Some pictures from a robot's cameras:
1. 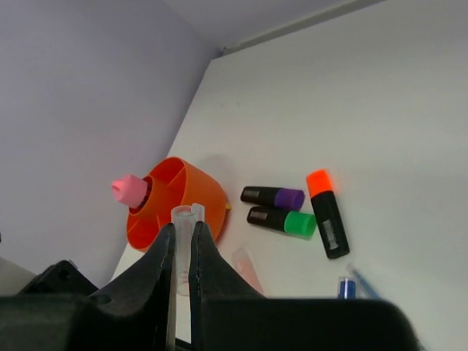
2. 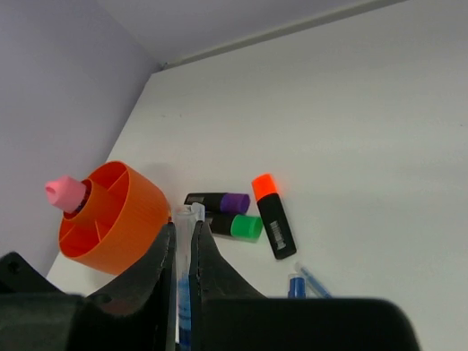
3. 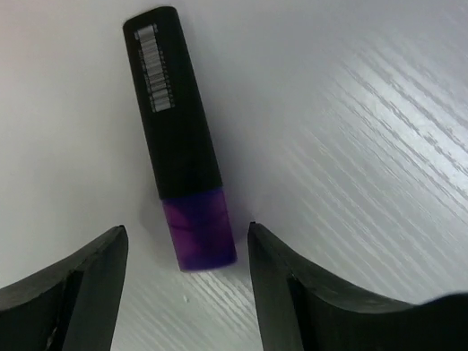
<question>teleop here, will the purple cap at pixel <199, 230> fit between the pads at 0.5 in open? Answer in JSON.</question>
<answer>{"value": false}</answer>
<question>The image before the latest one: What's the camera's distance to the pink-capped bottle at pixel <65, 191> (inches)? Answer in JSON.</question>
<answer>{"value_in": 17.0}</answer>
